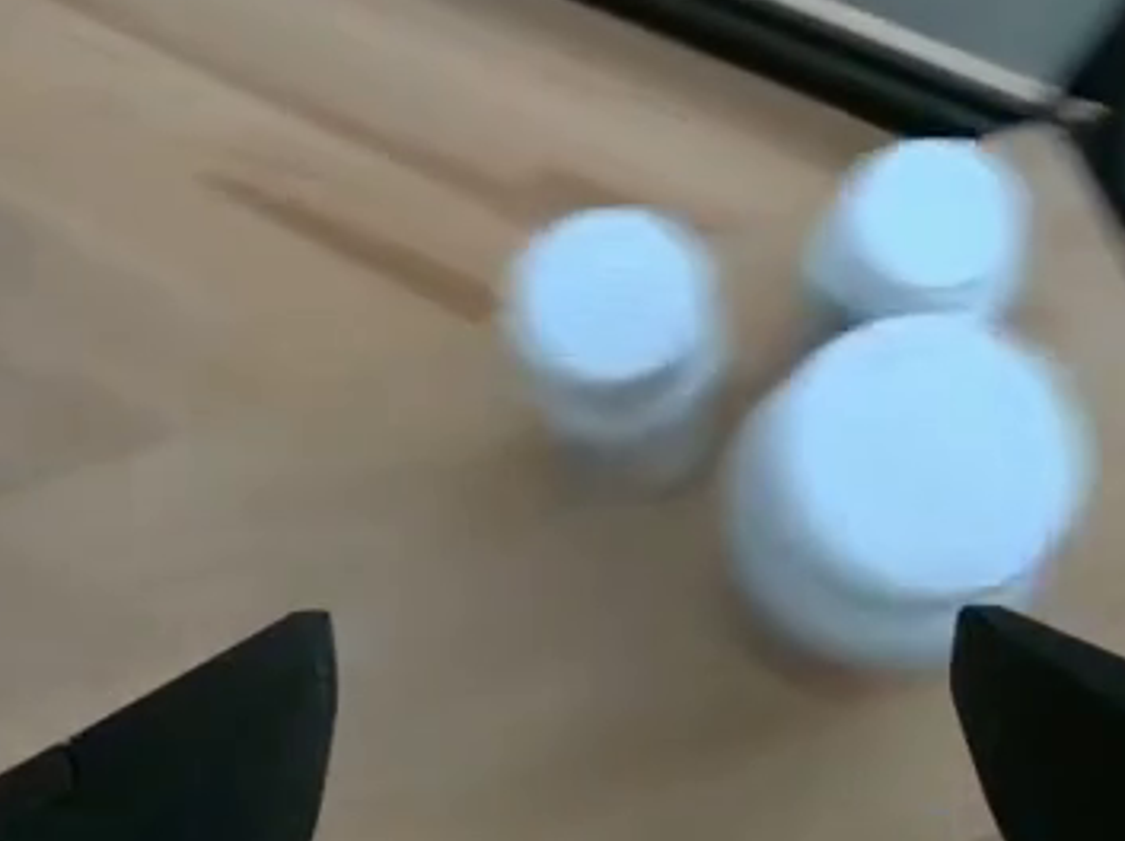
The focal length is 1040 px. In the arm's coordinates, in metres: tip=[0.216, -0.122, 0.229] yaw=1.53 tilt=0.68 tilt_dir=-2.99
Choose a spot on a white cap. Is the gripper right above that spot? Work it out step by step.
White cap: pixel (610, 313)
Spot straight below the gripper: (712, 744)
Error right in the picture: about -0.015 m
Error up in the picture: about 0.085 m
Picture right, in the arm's axes = (cos(yaw), sin(yaw)) = (cos(1.53), sin(1.53)) = (0.041, 0.999)
Picture up, in the arm's axes = (-sin(yaw), cos(yaw)) = (-0.999, 0.041)
Move = error right * picture right + error up * picture up = -0.015 * (0.041, 0.999) + 0.085 * (-0.999, 0.041) = (-0.086, -0.011) m
New position = tip + move = (0.216, -0.122) + (-0.086, -0.011) = (0.130, -0.133) m
Length of the move = sqrt((-0.086)^2 + (-0.011)^2) = 0.087 m
Lined up (within 0.02 m)? 0.087 >= 0.02, so no
